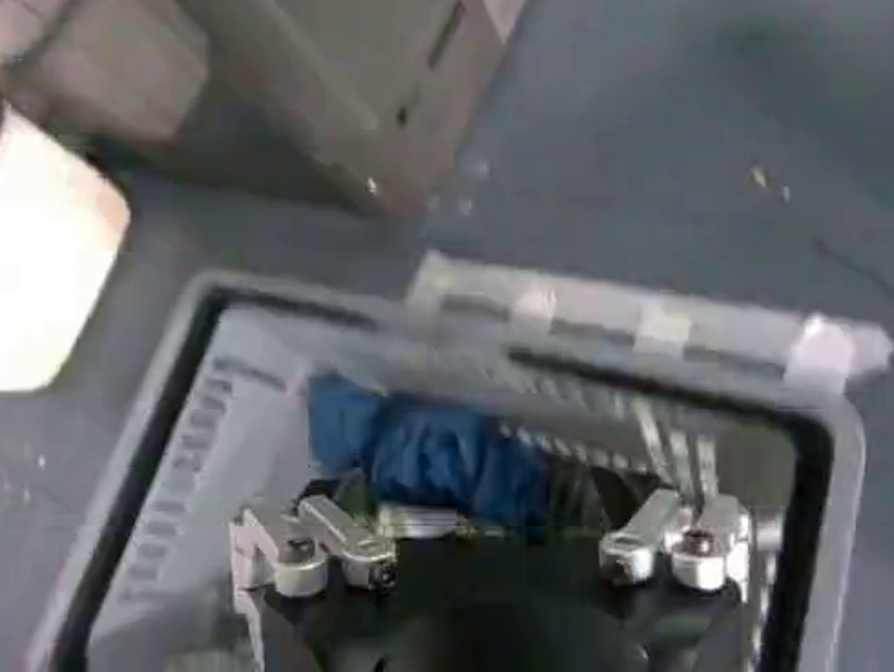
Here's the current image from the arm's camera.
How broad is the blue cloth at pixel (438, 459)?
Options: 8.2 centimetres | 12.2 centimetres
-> 8.2 centimetres
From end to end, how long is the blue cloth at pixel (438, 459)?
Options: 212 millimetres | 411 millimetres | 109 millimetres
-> 212 millimetres
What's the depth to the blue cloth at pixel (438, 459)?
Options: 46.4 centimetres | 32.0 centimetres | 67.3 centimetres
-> 46.4 centimetres
